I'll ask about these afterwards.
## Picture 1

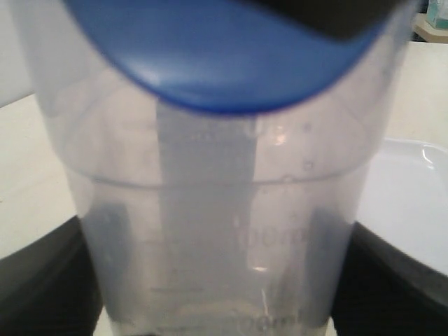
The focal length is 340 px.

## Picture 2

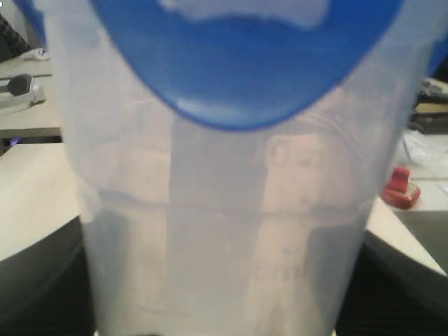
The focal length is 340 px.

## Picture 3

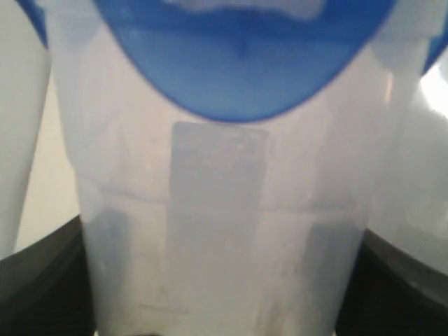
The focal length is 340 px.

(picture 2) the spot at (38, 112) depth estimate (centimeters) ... 91.8
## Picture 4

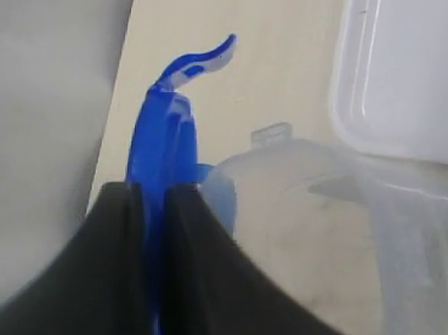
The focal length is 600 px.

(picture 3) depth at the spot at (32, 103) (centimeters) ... 42.5
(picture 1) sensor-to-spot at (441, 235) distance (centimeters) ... 22.5
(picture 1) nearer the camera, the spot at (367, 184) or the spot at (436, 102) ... spot at (367, 184)
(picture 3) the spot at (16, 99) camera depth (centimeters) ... 41.3
